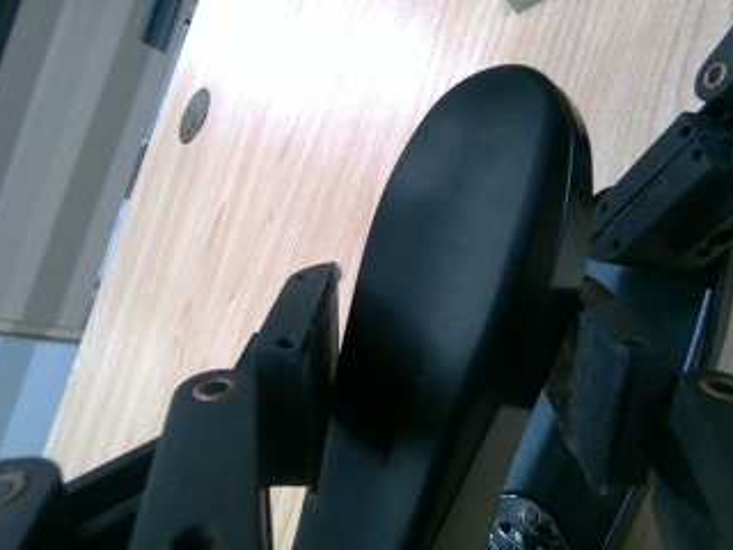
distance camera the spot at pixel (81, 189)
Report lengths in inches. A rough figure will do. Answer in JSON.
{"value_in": 52}

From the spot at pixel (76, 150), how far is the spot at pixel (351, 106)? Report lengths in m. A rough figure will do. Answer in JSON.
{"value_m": 1.30}

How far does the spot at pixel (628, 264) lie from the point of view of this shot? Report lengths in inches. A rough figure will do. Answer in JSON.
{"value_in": 5}

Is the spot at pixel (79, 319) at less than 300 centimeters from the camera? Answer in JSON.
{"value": true}

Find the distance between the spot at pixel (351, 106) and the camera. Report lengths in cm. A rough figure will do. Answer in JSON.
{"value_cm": 27}

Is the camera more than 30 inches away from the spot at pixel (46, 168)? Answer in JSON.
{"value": true}

